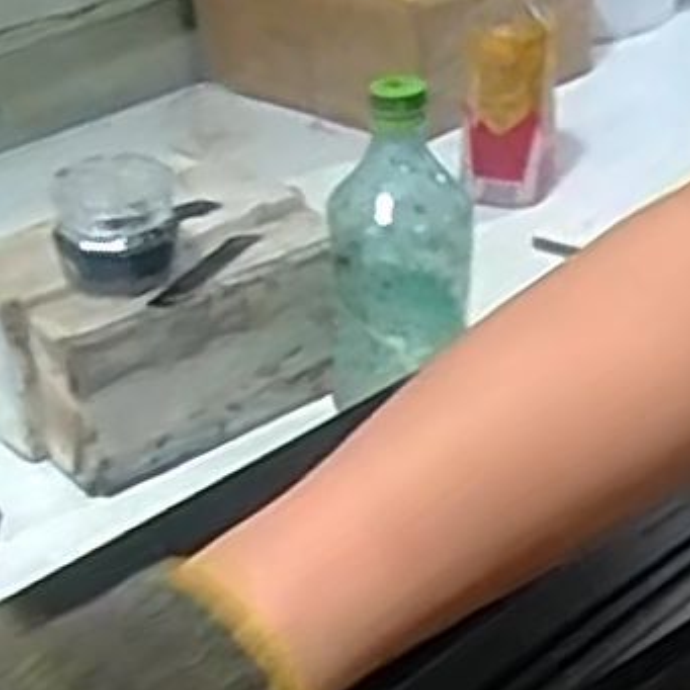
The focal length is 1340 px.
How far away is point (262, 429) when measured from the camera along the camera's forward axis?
0.81 m

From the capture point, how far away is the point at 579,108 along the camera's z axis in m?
1.36

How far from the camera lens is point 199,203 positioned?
847 millimetres

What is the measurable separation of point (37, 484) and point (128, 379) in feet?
0.33

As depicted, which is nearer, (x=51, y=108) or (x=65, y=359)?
(x=65, y=359)

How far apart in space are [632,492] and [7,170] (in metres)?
1.02

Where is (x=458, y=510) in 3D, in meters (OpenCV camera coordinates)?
(0.026, 0.038, 0.304)

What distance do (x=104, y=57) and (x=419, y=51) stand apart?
376 millimetres

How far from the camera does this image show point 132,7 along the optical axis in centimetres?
138.9

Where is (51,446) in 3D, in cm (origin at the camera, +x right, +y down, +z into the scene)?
(-16.9, 5.8, 76.2)

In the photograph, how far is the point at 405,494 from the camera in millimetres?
303

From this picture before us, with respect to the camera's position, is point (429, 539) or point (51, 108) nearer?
point (429, 539)

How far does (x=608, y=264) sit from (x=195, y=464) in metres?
0.47

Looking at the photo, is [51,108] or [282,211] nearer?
[282,211]

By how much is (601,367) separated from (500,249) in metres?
0.77

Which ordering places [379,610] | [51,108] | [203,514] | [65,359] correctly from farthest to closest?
[51,108] > [65,359] > [203,514] > [379,610]

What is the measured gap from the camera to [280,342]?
0.80 m

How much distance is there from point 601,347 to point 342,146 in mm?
927

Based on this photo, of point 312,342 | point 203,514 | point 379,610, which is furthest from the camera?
point 312,342

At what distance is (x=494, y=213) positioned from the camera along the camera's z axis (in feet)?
3.58

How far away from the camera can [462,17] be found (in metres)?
1.21

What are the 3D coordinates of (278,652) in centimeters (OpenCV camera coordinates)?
(-1.4, 6.3, 27.0)

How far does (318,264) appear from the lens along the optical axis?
31.41 inches
